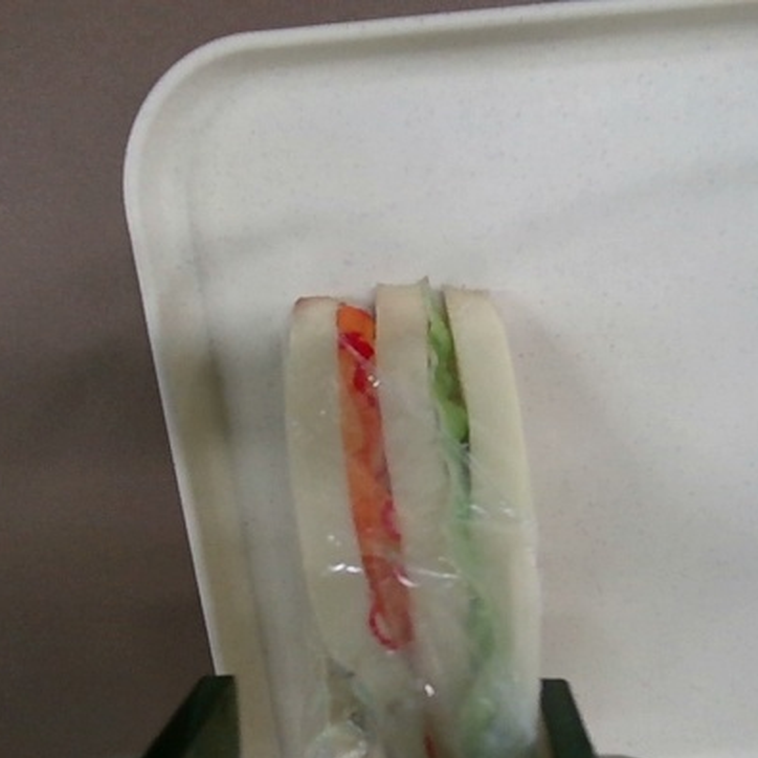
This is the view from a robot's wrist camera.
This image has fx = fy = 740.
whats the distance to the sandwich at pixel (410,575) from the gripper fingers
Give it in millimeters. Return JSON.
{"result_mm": 45}
